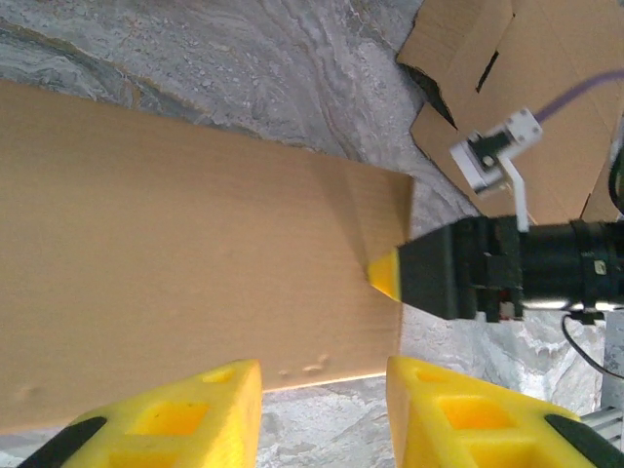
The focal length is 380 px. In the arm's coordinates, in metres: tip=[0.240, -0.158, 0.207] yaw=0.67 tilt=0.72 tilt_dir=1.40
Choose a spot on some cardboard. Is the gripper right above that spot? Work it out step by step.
Cardboard: at (174, 249)
Where the gripper would land: (173, 296)
Offset right in the image ≈ 0.001 m
Offset up in the image ≈ 0.029 m
Image right, in the arm's axes = (cos(yaw), sin(yaw)) = (cos(0.67), sin(0.67)) = (0.784, 0.621)
Image up, in the arm's axes = (-sin(yaw), cos(yaw)) = (-0.621, 0.784)
Move = offset right · image right + offset up · image up = 0.001 · (0.784, 0.621) + 0.029 · (-0.621, 0.784) = (-0.017, 0.023) m
New position = tip + move = (0.240, -0.158) + (-0.017, 0.023) = (0.223, -0.135) m
Distance to move = √((-0.017)² + 0.023²) = 0.029 m
Lined up (within 0.02 m)? 0.029 ≥ 0.02, so no
